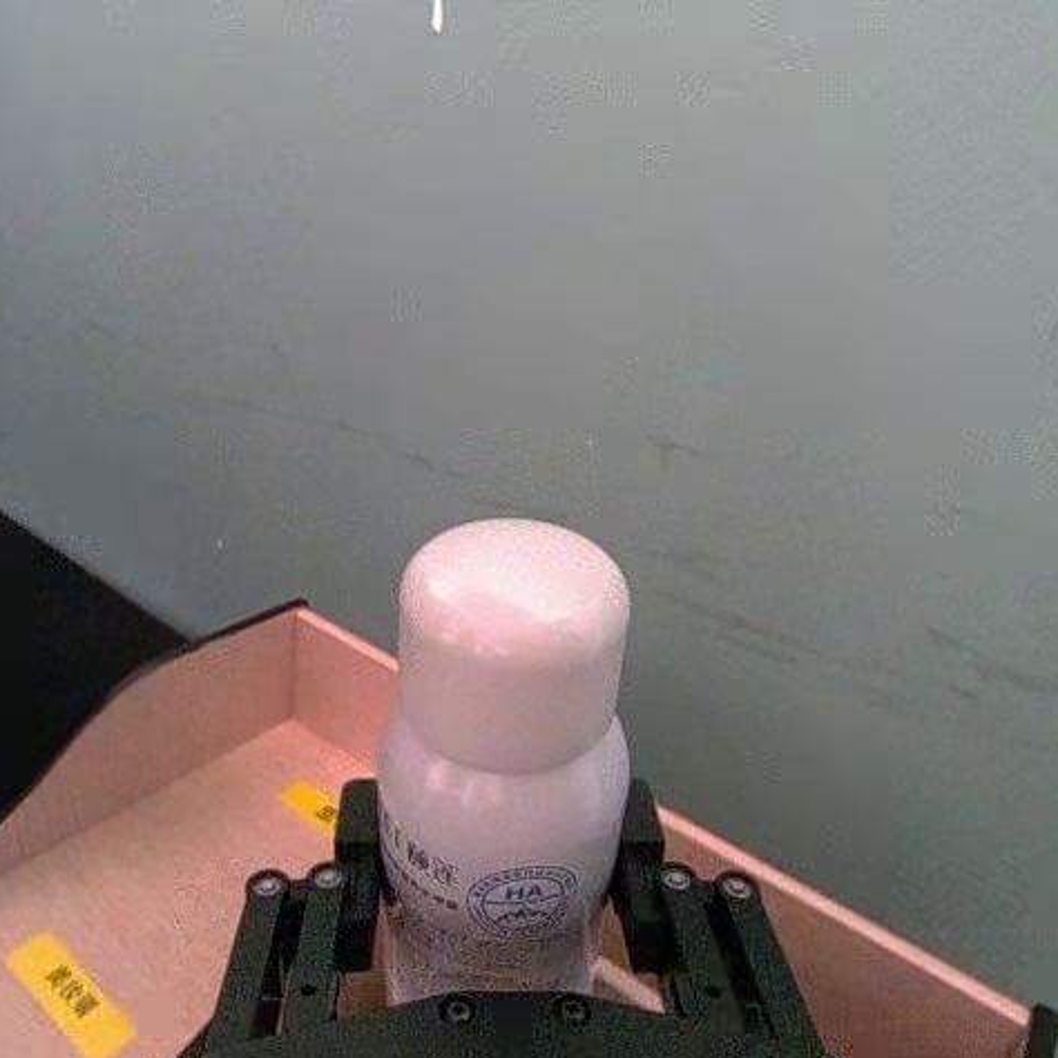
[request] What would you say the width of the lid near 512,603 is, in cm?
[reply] 3.2 cm.
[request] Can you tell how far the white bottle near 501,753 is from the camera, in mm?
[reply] 125 mm.
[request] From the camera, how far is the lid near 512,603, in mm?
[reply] 119 mm.
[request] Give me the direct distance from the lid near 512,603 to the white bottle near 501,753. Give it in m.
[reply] 0.023 m.
